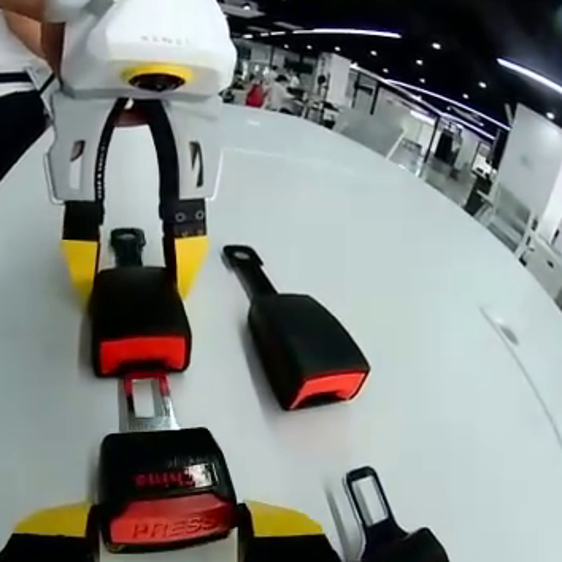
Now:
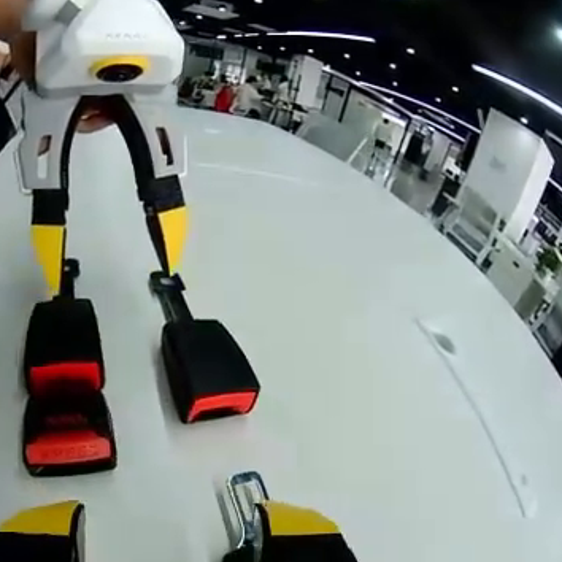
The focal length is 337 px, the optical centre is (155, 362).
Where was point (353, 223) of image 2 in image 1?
[406, 213]
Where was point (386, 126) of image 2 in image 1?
[415, 124]
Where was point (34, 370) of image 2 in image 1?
[104, 345]
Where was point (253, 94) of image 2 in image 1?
[283, 93]
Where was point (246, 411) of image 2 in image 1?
[350, 398]
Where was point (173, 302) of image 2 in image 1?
[252, 277]
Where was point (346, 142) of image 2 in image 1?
[385, 138]
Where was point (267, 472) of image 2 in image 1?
[379, 468]
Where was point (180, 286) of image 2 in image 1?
[256, 261]
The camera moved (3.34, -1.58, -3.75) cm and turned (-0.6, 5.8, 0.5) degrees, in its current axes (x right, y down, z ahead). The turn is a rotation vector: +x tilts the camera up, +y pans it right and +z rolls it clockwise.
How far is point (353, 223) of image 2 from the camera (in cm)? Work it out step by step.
In image 1: (406, 213)
Lens distortion: too large to triangulate
Depth by eye ≈ 52.0 cm
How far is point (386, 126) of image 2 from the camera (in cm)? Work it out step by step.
In image 1: (415, 124)
Lens distortion: too large to triangulate
Depth by eye ≈ 342.8 cm
